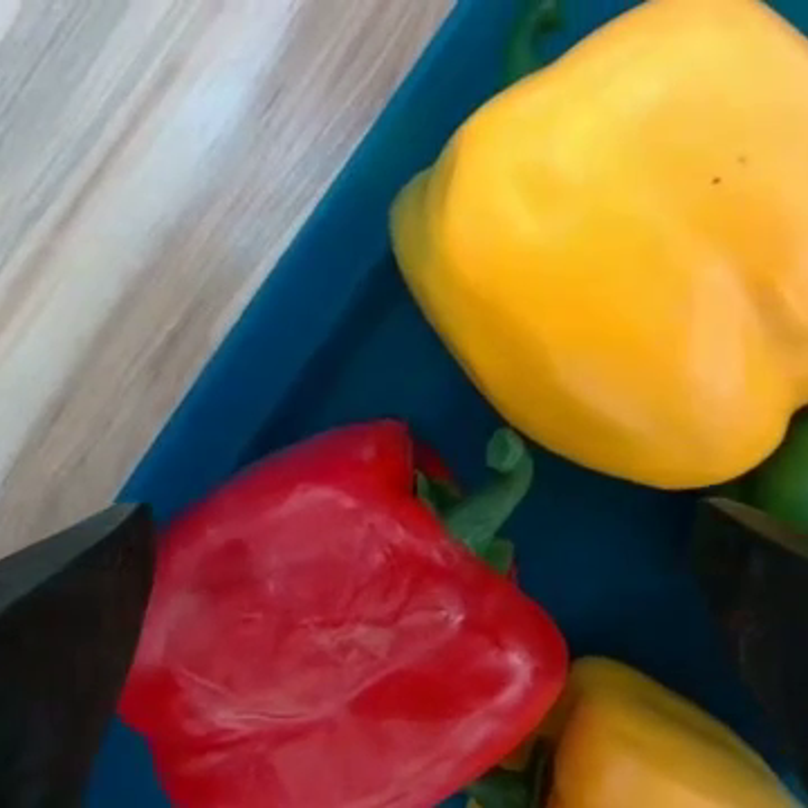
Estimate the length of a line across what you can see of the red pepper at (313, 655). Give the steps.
True size ≈ 6.9 cm
Edges: (155, 764), (468, 550)
Size in pixels = √((468 - 155)² + (764 - 550)²) = 379 px
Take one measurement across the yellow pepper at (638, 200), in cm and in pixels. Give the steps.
True size ≈ 7.1 cm
Edges: (540, 69), (796, 411)
Size in pixels = √((796 - 540)² + (411 - 69)²) = 427 px
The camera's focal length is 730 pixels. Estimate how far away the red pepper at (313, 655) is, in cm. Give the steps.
Depth = focal length × true size / size in pixels = 730 × 6.9 / 379 = 13.3 cm
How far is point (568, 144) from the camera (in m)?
0.106
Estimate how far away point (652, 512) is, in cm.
18.4
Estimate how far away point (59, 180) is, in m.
0.181
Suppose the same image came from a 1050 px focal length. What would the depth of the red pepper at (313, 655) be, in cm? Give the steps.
Depth = focal length × true size / size in pixels = 1050 × 6.9 / 379 = 19.1 cm
